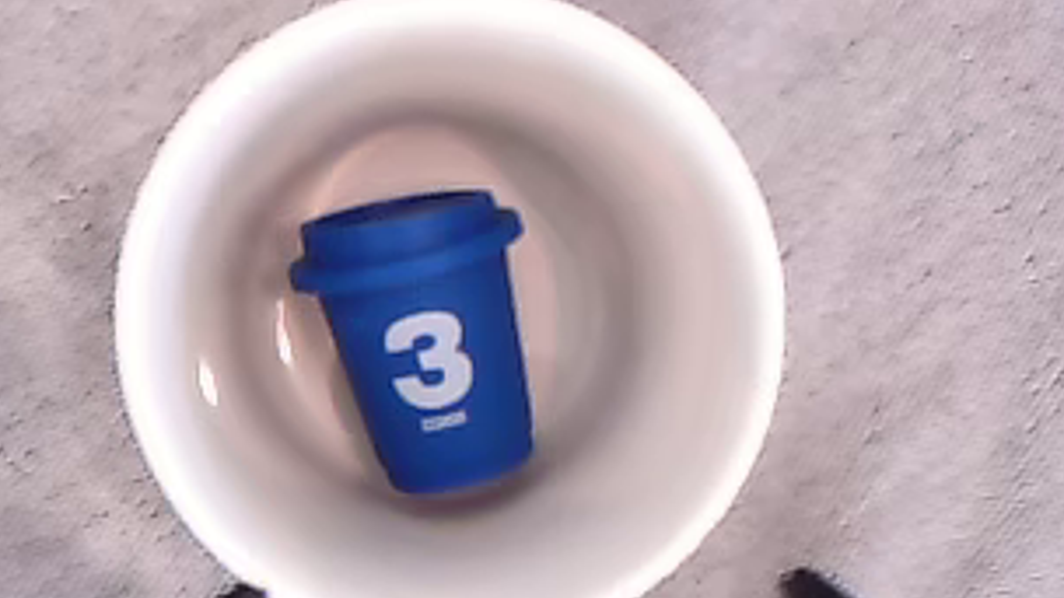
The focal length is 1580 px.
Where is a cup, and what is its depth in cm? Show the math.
Pixel: (432, 85)
Edges: (238, 59), (662, 579)
Apparent span = sqrt((662 - 238)**2 + (579 - 59)**2) = 671 px
Physical span ~ 8.6 cm
Depth = focal length * physical span / apparent span = 1580 * 8.6 / 671 = 20.3 cm
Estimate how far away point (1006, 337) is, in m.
0.279
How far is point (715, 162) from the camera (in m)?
0.210
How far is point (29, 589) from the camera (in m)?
0.270
